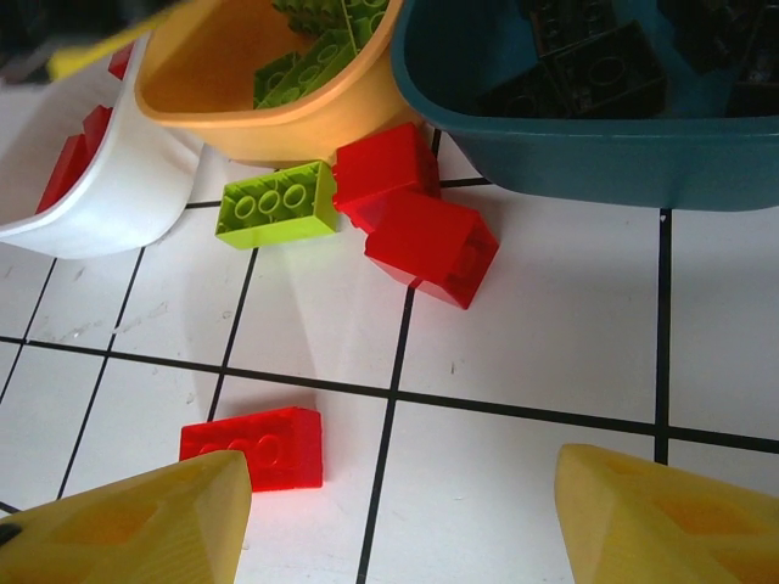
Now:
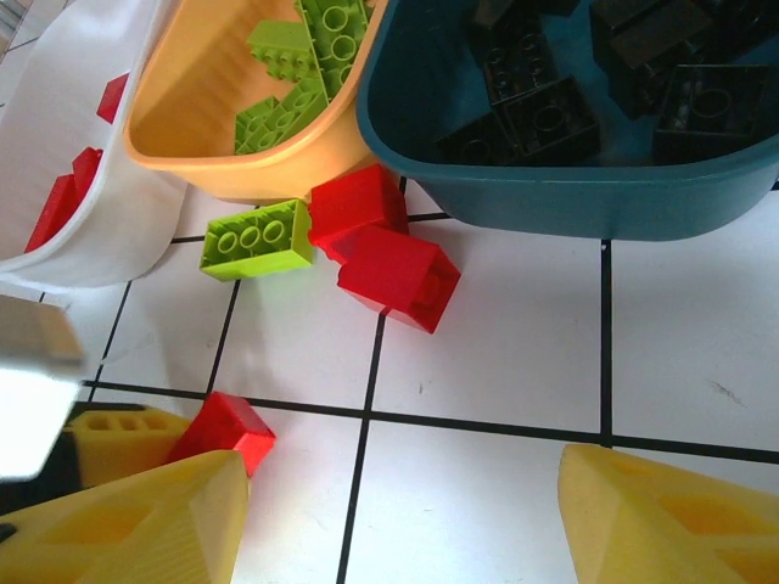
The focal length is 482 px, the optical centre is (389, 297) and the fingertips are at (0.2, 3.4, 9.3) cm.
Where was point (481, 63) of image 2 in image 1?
[527, 14]
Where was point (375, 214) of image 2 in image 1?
[406, 177]
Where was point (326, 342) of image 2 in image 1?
[350, 316]
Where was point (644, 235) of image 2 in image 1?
[711, 203]
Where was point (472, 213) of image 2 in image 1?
[515, 176]
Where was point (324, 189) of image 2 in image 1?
[350, 149]
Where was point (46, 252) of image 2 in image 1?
[55, 214]
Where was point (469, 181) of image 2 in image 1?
[514, 136]
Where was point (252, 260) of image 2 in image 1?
[271, 227]
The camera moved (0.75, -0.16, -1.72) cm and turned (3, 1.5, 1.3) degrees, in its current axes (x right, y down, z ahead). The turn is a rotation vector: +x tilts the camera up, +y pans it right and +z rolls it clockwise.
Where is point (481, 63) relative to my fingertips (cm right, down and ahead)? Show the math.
In image 1: (527, 14)
Lens distortion: small
Without the rotation = (527, 14) rotated by (-3, -1.5, -1.3) degrees = (504, 46)
Shift in x = 504 - 481 = 23 px
Pixels from centre = 504 - 389 = 115 px
Depth = (focal length * move right - pixels from centre * move ahead) / shift = (482 * 0.75 - 115 * (-1.72)) / 23 = (361.5 - (-197.8)) / 23 = 559.3 / 23 = 24.3 cm
Right of the camera = (x - centre x) * depth / focal length = (481 - 389) * 24.3 / 482 = 4.6 cm
Down from the camera = (y - centre y) * depth / focal length = (63 - 297) * 24.3 / 482 = -11.8 cm
Offset = (right, down, depth) - fingertips = (4.6, -11.8, 24.3) - (0.2, 3.4, 9.3) = (4.4, -15.2, 15.0) cm
Between the fingers? no
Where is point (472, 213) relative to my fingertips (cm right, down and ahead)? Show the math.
In image 1: (515, 176)
Lens distortion: small
Without the rotation = (515, 176) rotated by (-3, -1.5, -1.3) degrees = (498, 201)
Shift in x = 498 - 472 = 26 px
Pixels from centre = 498 - 389 = 109 px
Depth = (focal length * move right - pixels from centre * move ahead) / shift = (482 * 0.75 - 109 * (-1.72)) / 26 = (361.5 - (-187.48)) / 26 = 548.98 / 26 = 21.1 cm
Right of the camera = (x - centre x) * depth / focal length = (472 - 389) * 21.1 / 482 = 3.6 cm
Down from the camera = (y - centre y) * depth / focal length = (213 - 297) * 21.1 / 482 = -3.7 cm
Offset = (right, down, depth) - fingertips = (3.6, -3.7, 21.1) - (0.2, 3.4, 9.3) = (3.4, -7.1, 11.8) cm
Between the fingers? no
